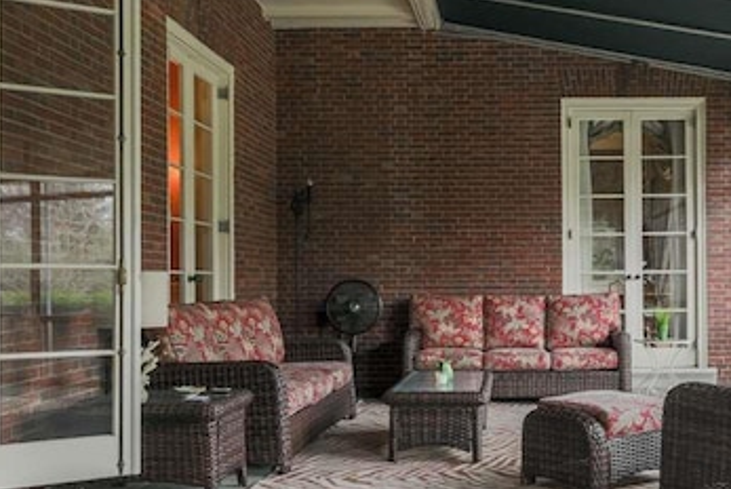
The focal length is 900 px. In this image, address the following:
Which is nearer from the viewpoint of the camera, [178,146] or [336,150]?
[178,146]

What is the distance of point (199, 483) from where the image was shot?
4.15 m

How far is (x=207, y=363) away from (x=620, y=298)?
4.26 meters

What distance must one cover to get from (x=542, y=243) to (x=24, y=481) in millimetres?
5131

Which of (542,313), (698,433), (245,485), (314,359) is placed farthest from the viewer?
(542,313)

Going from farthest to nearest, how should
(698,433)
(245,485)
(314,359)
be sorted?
(314,359)
(245,485)
(698,433)

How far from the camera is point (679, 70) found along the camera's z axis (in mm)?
7757

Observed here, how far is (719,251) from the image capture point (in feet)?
25.5

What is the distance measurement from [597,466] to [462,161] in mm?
4428

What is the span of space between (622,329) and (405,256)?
202cm

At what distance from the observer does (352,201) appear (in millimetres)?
8167

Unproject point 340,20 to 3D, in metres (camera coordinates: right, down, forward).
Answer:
(-0.21, -1.98, 8.04)

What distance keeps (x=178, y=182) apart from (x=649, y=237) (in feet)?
13.5

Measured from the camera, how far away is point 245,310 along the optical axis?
5.96 m

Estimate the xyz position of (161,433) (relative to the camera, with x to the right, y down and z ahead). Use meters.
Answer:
(-0.92, 0.85, 4.21)

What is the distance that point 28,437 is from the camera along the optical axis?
153 inches

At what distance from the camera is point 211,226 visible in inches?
273

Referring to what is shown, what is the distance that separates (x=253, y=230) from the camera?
7.67 meters

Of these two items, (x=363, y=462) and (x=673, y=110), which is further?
(x=673, y=110)

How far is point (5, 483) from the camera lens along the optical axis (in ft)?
12.5

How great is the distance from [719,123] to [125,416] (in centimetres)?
588

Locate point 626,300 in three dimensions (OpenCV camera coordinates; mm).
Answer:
(2338, 500, 7889)

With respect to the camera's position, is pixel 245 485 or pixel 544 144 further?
pixel 544 144
